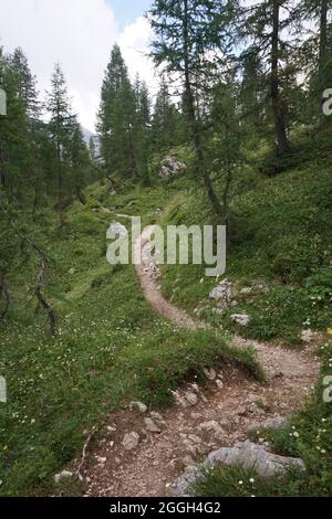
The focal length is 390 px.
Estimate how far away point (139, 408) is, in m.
7.961
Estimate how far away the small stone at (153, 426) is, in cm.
759.8
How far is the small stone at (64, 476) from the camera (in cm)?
650.4
